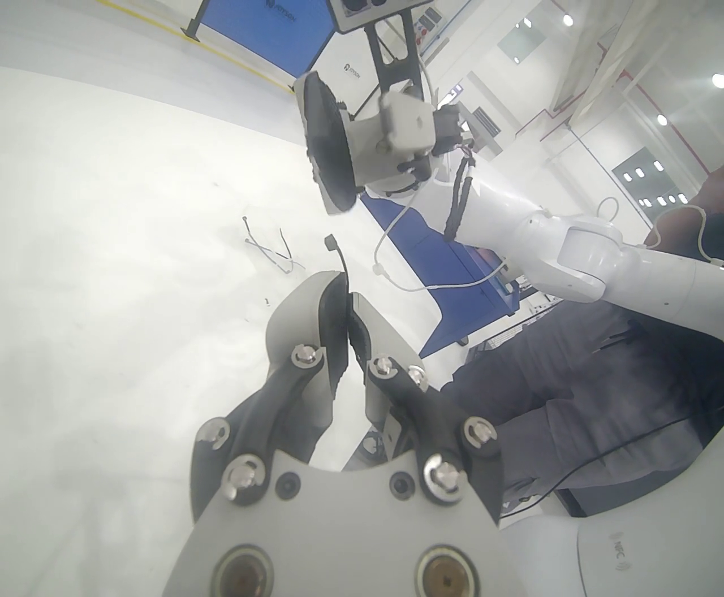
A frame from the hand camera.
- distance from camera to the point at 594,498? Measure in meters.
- 1.901 meters
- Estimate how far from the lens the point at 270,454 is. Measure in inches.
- 2.6 inches
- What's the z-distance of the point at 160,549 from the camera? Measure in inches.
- 6.5 inches
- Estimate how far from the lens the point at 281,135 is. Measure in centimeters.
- 245.6 centimeters
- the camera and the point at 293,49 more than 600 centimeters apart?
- No
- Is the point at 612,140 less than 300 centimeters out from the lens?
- No
